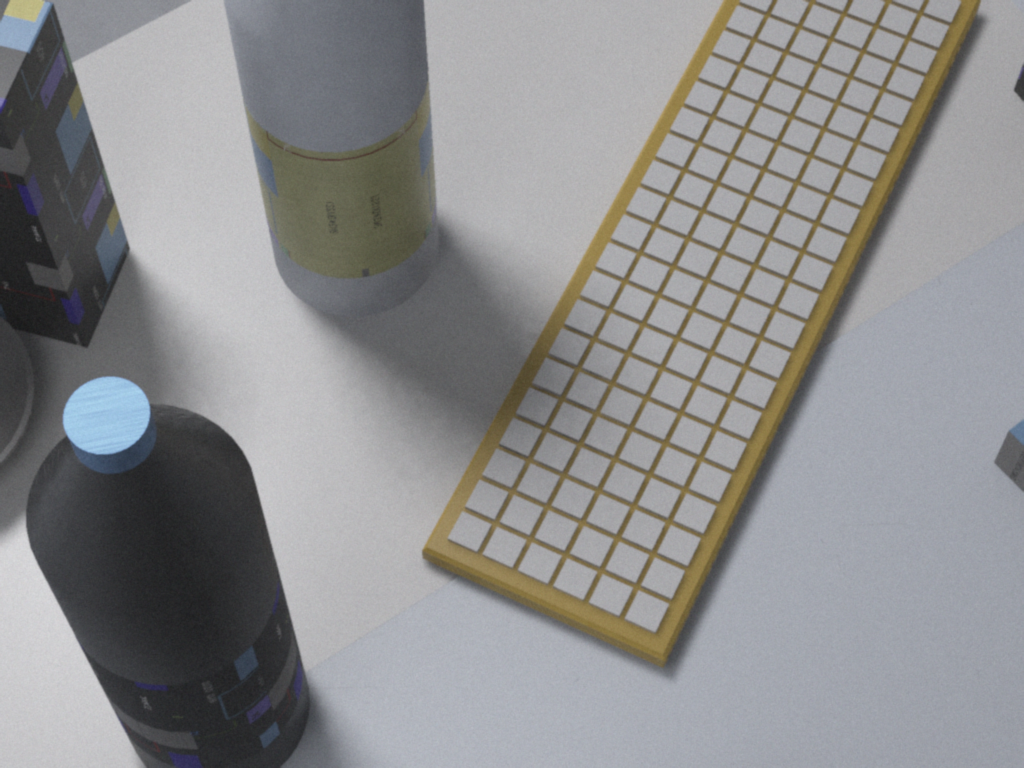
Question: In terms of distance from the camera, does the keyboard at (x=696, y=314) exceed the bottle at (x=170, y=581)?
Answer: yes

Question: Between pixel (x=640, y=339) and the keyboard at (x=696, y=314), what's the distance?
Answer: 3.3cm

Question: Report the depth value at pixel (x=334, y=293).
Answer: 109.2cm

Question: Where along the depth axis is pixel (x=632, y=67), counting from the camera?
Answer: 118.5cm

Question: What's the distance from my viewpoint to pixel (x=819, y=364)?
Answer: 109.9cm

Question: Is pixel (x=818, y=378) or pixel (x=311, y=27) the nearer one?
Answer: pixel (x=311, y=27)

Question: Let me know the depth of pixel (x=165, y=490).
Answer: 76.4cm

